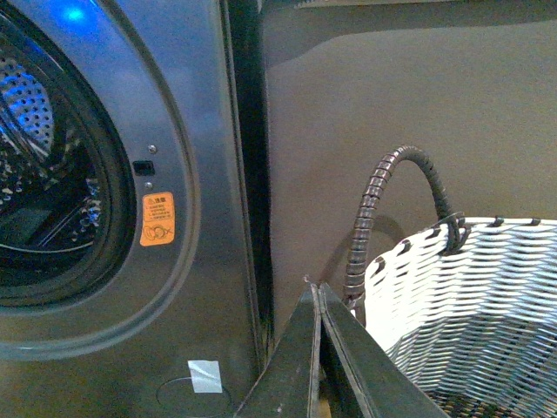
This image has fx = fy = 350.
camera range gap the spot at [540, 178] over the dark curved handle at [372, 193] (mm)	121
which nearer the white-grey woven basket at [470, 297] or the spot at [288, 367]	spot at [288, 367]
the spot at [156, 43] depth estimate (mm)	271
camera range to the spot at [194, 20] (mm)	261
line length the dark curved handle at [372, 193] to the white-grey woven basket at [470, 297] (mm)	219
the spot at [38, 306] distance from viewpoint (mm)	445
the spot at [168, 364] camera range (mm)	464
